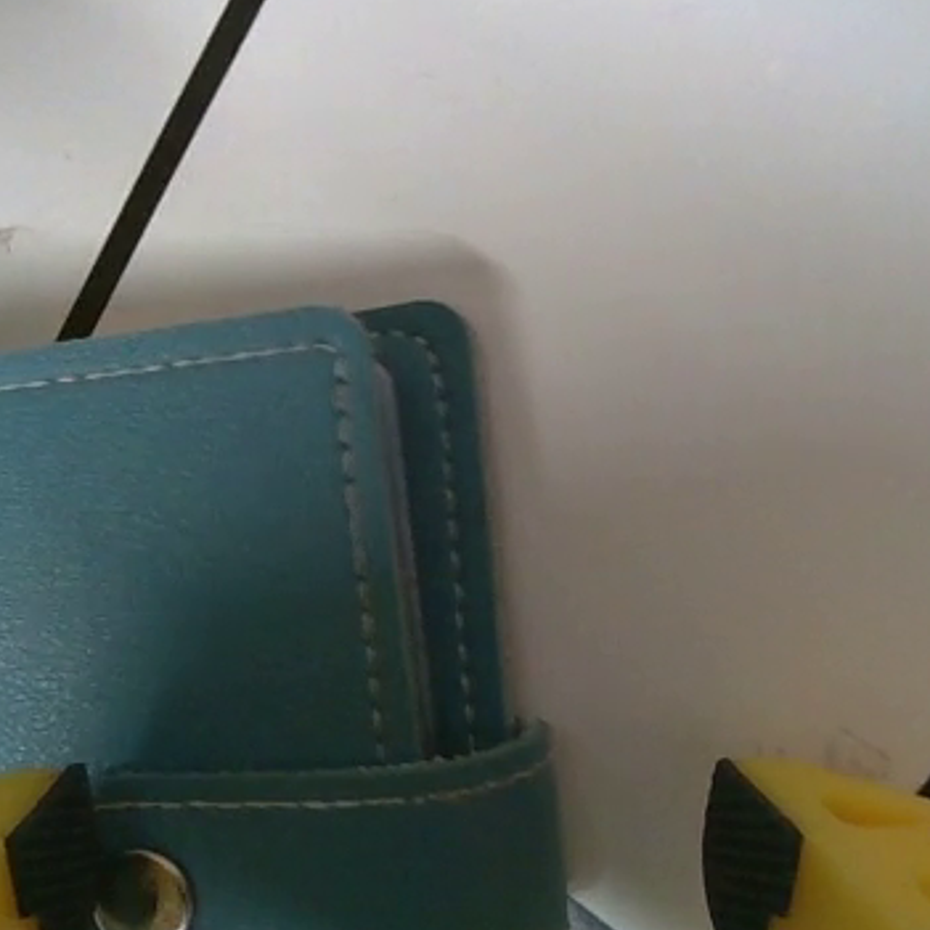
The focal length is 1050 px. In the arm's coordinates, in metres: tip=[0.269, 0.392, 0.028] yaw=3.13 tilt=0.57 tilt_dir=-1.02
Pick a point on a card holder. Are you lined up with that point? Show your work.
Card holder: pixel (184, 557)
Going straight down, the gripper lands at: (398, 821)
Offset right in the picture ≈ -0.017 m
Offset up in the picture ≈ 0.024 m
Picture right, in the arm's axes = (cos(yaw), sin(yaw)) = (cos(3.13), sin(3.13)) = (-1.000, 0.012)
Picture up, in the arm's axes = (-sin(yaw), cos(yaw)) = (-0.012, -1.000)
Move = offset right × picture right + offset up × picture up = -0.017 × (-1.000, 0.012) + 0.024 × (-0.012, -1.000) = (0.017, -0.024) m
Target = tip + move = (0.269, 0.392) + (0.017, -0.024) = (0.286, 0.368) m
Length of the move = √(0.017² + (-0.024)²) = 0.029 m
Lined up (within 0.02 m)? 0.029 ≥ 0.02, so no
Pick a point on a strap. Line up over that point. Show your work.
Strap: pixel (404, 880)
Going straight down, the gripper lands at: (398, 821)
Offset right in the picture ≈ 0.002 m
Offset up in the picture ≈ -0.003 m
Picture right, in the arm's axes = (cos(yaw), sin(yaw)) = (cos(3.13), sin(3.13)) = (-1.000, 0.012)
Picture up, in the arm's axes = (-sin(yaw), cos(yaw)) = (-0.012, -1.000)
Move = offset right × picture right + offset up × picture up = 0.002 × (-1.000, 0.012) + (-0.003) × (-0.012, -1.000) = (-0.002, 0.003) m
Target = tip + move = (0.269, 0.392) + (-0.002, 0.003) = (0.267, 0.395) m
Length of the move = √((-0.002)² + 0.003²) = 0.004 m
Already lined up (within 0.02 m)? 0.004 < 0.02, so yes
